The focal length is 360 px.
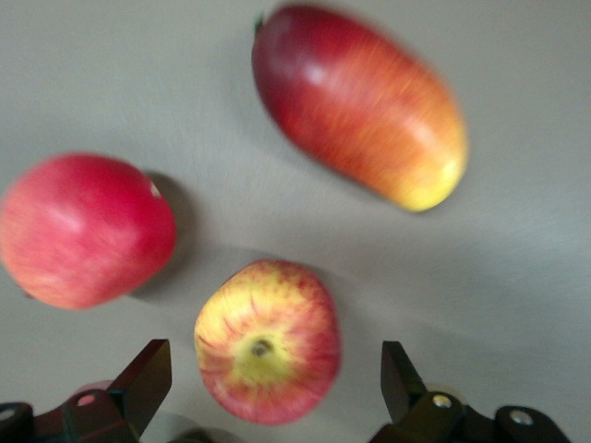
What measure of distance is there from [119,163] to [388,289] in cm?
16.0

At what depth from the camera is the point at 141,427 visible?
12.3 centimetres

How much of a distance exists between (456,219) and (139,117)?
19.7cm

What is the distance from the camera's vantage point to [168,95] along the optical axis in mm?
214

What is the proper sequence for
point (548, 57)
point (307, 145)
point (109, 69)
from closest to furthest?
point (307, 145)
point (548, 57)
point (109, 69)

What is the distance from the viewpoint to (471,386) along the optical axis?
0.680ft

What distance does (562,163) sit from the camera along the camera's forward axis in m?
0.195

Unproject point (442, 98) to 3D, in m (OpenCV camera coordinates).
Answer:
(0.064, -0.057, 0.159)

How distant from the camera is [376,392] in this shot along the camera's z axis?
0.214 m

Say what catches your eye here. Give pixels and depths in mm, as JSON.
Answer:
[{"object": "apple", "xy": [267, 356], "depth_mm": 155}, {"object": "plain red fruit", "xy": [86, 230], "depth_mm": 154}, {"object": "mango", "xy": [358, 101], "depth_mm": 152}]

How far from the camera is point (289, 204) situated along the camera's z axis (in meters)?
0.212

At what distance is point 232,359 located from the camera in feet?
0.507

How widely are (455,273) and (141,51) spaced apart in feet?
0.748

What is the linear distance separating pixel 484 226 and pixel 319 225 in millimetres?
93

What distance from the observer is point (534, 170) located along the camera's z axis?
0.197 meters

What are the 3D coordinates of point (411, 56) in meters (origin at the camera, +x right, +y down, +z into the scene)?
(0.050, -0.075, 0.158)

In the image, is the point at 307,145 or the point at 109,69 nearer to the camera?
the point at 307,145

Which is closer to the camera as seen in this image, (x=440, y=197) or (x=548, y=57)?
(x=440, y=197)
